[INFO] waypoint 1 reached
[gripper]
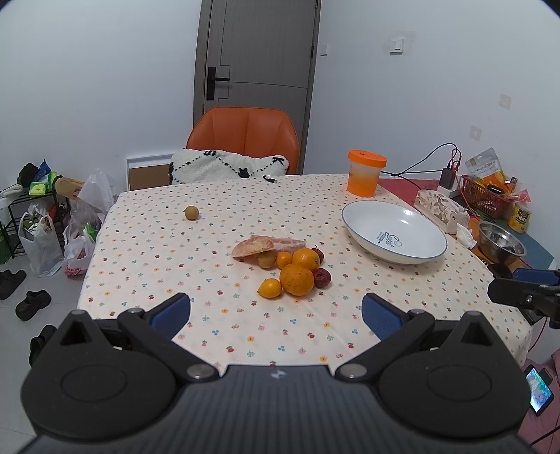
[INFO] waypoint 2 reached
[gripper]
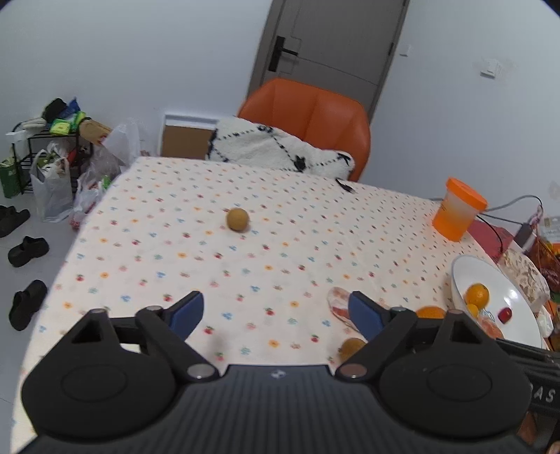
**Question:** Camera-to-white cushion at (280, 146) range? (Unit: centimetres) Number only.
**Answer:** 79.2

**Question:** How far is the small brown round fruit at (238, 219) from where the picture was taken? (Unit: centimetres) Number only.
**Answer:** 29.4

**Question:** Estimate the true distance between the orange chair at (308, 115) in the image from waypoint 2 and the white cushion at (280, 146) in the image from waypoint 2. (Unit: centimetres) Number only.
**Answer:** 20.8

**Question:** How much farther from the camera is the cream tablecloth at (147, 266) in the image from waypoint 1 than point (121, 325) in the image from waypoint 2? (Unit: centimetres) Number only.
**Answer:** 25.9

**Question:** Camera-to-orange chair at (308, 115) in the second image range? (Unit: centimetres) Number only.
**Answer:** 87.8

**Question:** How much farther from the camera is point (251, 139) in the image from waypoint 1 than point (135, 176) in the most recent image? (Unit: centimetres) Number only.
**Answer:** 73.9

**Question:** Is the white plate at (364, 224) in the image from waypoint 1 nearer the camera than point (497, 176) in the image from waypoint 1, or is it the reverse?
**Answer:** white plate at (364, 224) in the image from waypoint 1

